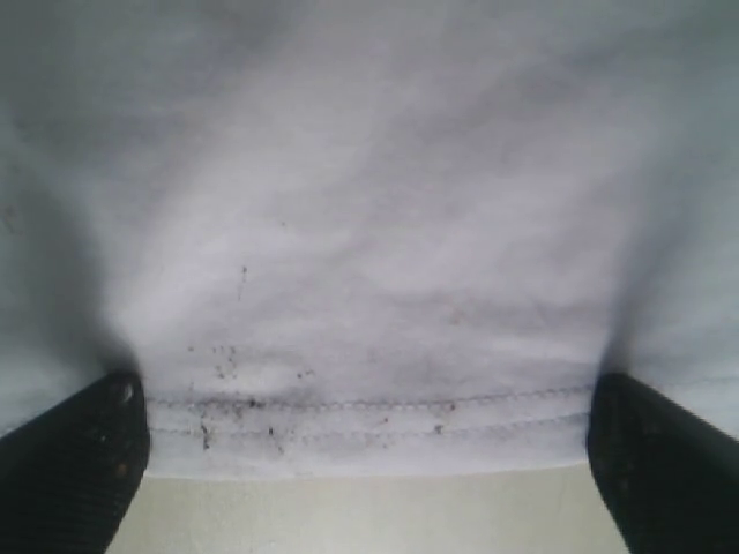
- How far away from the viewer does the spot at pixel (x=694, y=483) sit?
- 0.087 m
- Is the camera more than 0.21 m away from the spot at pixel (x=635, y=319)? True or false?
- false
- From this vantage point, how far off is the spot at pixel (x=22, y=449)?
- 0.084 m
